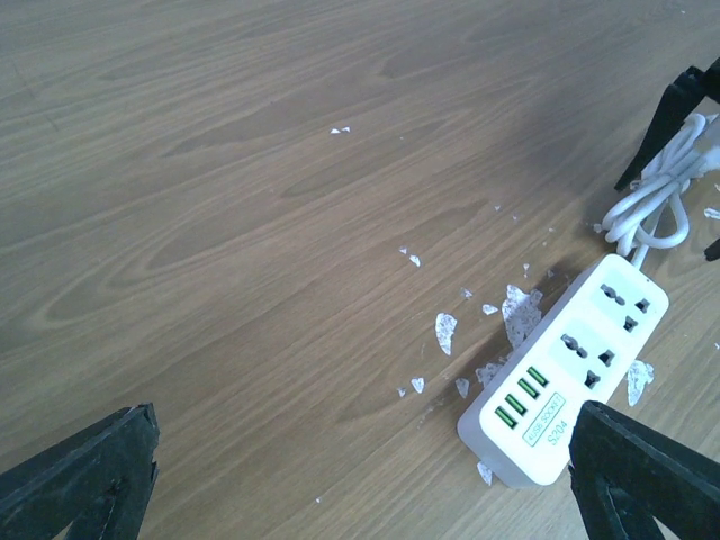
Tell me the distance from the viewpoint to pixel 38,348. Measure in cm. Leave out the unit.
23.6
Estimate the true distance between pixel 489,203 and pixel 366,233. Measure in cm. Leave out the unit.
10.2
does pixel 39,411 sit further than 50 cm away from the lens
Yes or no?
no
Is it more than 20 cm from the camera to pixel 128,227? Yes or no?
yes
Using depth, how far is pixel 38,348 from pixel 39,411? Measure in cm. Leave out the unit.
3.4
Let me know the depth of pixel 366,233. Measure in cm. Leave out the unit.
30.2
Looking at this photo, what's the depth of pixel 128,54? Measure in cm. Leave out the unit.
34.6
